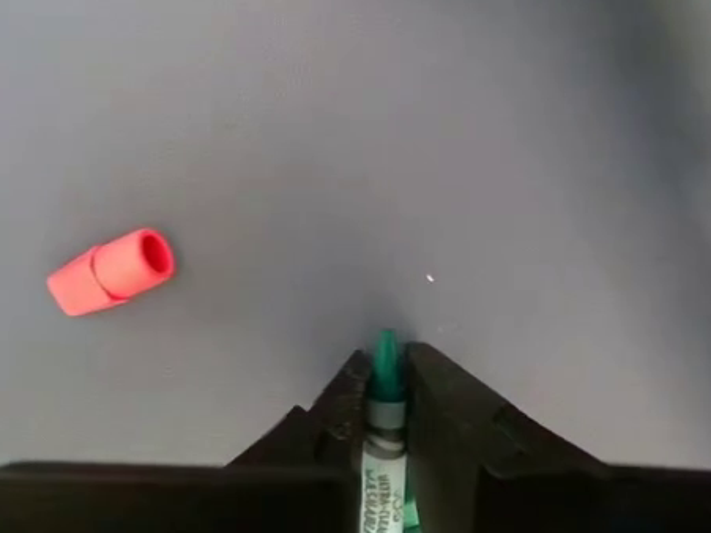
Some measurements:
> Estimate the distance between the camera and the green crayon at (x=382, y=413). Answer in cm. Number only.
9.4
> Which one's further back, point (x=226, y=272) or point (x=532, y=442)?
point (x=226, y=272)
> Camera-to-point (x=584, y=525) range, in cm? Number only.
4.0
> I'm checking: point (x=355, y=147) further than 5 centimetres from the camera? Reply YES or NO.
YES.
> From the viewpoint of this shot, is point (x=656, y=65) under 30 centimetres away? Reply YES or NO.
YES.
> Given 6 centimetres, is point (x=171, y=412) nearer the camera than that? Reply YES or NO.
NO.
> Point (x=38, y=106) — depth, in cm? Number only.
8.7
